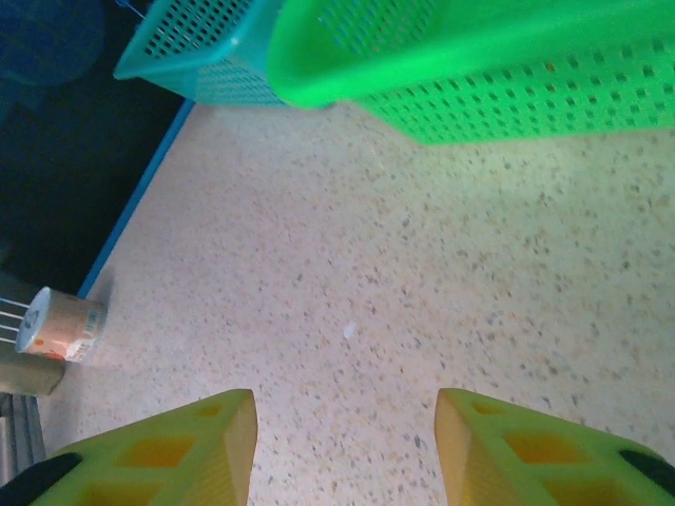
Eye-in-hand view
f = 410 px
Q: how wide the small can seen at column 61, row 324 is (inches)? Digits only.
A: 3.5
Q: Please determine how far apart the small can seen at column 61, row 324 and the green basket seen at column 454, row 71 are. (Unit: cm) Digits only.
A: 47.8
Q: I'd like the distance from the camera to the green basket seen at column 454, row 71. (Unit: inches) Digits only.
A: 5.1
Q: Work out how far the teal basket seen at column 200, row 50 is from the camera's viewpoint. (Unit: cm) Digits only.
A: 27.9
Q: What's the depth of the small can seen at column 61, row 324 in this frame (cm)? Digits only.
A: 44.3
